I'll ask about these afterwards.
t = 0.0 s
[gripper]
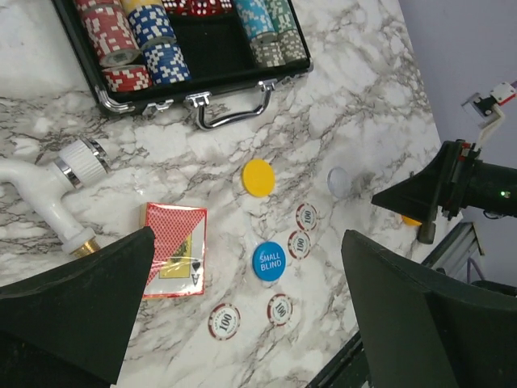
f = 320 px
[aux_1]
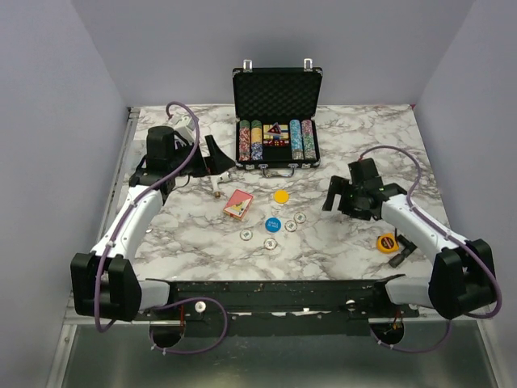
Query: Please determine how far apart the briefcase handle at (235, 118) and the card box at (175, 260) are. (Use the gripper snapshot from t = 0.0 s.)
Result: 19.0 cm
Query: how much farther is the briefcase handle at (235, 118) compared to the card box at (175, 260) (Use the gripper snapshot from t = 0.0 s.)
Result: 8.2 cm
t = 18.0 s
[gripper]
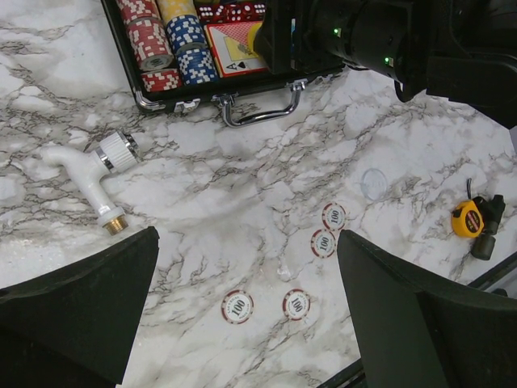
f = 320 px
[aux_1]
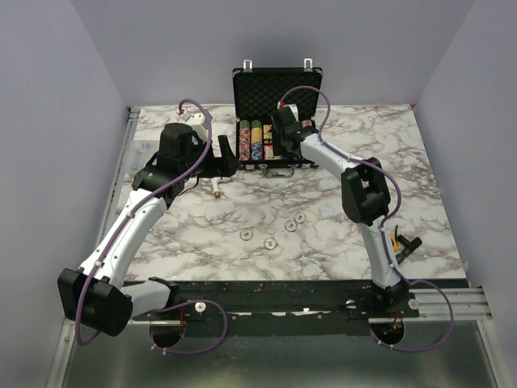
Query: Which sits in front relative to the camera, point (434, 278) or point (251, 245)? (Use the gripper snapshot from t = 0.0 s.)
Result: Point (434, 278)
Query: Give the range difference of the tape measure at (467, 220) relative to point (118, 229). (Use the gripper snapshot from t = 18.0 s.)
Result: 22.3 cm
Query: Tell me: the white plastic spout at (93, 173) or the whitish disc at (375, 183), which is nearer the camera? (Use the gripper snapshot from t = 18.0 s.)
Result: The white plastic spout
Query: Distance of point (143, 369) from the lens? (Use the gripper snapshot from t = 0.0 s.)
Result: 30.5 cm
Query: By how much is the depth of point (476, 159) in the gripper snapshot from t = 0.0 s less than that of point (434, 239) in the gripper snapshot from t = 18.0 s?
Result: 16.2 cm
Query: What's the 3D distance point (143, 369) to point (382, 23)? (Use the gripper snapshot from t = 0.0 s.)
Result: 73.5 cm
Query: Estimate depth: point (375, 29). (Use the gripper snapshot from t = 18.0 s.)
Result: 23.1 cm
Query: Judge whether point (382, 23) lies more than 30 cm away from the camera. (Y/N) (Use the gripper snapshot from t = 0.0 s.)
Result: Y
